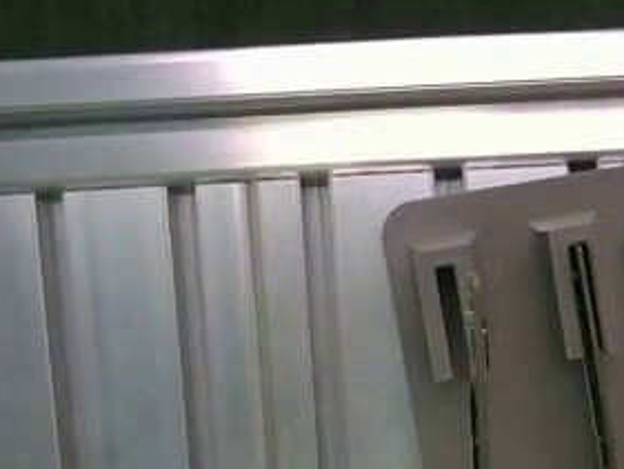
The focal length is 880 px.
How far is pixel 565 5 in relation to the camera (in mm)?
1073

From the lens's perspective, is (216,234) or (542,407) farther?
(216,234)

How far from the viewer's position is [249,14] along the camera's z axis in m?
1.135

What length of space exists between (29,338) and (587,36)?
0.189m

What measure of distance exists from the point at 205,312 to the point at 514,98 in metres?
0.112

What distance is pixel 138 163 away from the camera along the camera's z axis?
0.273 m

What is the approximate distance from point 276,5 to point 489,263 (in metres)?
0.931

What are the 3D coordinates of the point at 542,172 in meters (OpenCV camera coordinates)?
(0.068, -0.018, 0.254)

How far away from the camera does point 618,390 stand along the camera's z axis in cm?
24.0

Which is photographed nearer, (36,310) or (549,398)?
(549,398)

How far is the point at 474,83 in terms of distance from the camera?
0.257m

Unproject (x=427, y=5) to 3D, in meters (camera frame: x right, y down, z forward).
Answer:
(0.144, -0.279, 1.100)

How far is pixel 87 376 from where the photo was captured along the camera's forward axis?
0.905ft

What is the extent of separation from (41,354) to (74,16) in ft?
3.164

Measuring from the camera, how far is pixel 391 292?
0.254 m

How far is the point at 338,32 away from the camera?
3.664 ft

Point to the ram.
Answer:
[480, 430]
